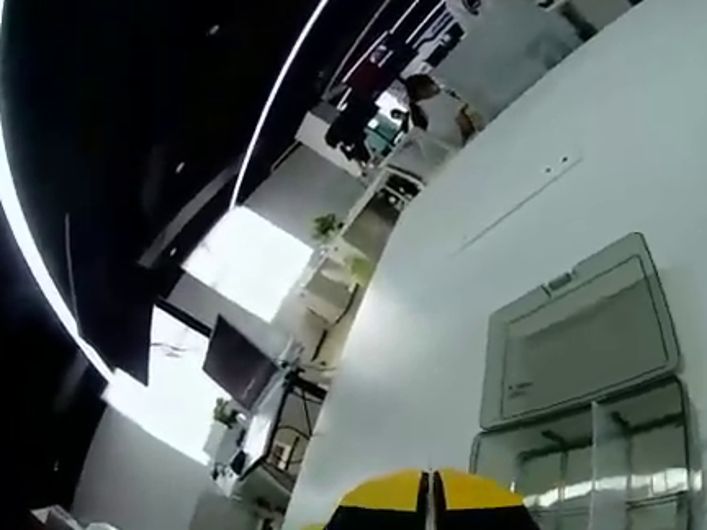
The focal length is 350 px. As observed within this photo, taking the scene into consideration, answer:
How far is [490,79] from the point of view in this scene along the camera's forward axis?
3.176 ft

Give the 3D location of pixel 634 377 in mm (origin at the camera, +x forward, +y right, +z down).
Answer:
(145, 164, 62)

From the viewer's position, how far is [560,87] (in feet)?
2.048

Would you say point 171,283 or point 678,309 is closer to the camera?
point 678,309

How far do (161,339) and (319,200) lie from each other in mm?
3524

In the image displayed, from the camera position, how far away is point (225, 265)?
5005 millimetres

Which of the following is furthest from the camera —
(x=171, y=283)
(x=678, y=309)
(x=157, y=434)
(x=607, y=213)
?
(x=171, y=283)

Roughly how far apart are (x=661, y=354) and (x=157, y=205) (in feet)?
15.090

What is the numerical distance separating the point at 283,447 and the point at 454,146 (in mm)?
2968

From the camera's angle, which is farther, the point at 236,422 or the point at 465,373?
the point at 236,422

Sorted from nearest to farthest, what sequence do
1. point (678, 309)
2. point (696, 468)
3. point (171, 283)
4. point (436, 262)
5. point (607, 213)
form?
point (696, 468) → point (678, 309) → point (607, 213) → point (436, 262) → point (171, 283)

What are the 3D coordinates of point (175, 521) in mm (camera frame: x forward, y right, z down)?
(2683, -2186, 2666)

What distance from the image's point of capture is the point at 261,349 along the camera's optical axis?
0.869 metres

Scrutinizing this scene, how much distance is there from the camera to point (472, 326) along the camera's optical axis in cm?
41.5

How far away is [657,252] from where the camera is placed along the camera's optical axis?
0.204m

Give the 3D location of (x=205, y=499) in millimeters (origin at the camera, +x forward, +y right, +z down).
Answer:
(1726, -1065, 1453)

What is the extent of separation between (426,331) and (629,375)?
1.273ft

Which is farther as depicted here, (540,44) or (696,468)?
(540,44)

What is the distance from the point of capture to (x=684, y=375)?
131 mm

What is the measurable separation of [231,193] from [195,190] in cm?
93.1

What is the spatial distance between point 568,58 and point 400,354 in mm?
906

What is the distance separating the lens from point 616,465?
12.9 cm

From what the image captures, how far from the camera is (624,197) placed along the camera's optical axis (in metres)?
0.274
